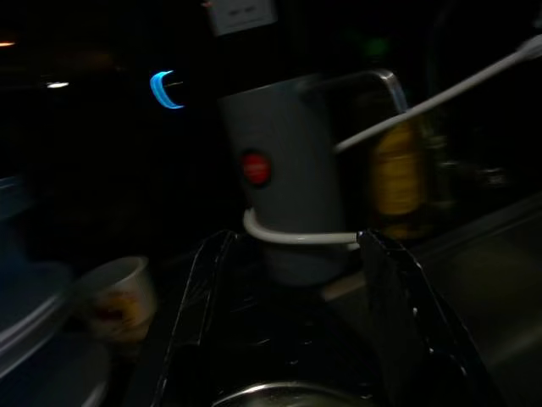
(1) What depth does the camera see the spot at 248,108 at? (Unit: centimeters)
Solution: ~35 centimeters.
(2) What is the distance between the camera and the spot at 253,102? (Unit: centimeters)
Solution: ~35 centimeters.
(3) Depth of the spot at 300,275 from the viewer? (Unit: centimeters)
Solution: ~41 centimeters.
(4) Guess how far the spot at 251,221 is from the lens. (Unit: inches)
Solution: ~16 inches.
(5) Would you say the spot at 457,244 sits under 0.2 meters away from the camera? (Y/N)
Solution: N.
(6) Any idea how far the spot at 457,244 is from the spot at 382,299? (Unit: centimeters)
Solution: ~44 centimeters.
